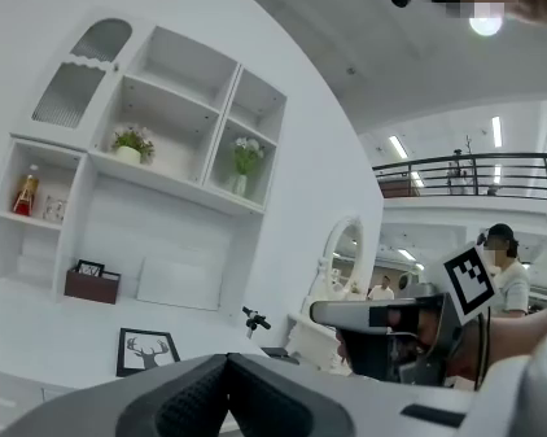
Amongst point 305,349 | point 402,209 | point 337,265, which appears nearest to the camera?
point 305,349

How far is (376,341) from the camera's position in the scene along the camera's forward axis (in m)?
0.18

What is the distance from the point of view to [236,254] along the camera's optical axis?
2.960 feet

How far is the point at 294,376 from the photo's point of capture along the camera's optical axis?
0.230ft

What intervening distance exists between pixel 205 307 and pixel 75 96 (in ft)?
3.36

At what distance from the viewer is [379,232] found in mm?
2111

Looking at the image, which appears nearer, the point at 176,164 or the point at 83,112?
the point at 83,112

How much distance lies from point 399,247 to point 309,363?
185.28 inches

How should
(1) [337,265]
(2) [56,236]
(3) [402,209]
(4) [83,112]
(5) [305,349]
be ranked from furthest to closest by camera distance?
(3) [402,209] → (1) [337,265] → (5) [305,349] → (2) [56,236] → (4) [83,112]

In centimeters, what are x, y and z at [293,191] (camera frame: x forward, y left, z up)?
(127.2, -12.7, 17.1)

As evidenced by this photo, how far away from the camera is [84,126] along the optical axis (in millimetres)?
419

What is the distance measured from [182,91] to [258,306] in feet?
4.10

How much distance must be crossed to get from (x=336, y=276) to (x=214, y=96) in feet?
4.96

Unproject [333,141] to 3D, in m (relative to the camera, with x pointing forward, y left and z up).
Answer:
(1.596, -0.491, 0.613)

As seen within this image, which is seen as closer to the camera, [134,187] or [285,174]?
[134,187]

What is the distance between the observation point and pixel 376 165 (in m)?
4.92

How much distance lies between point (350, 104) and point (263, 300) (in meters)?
4.88

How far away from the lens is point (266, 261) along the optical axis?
112.2cm

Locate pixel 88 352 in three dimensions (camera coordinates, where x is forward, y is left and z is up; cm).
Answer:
(23.9, 39.4, -28.6)

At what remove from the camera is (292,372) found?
0.242 ft

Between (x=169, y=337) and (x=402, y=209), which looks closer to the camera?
(x=169, y=337)

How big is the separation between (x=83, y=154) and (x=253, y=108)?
2.896 ft

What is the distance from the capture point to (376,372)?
174mm
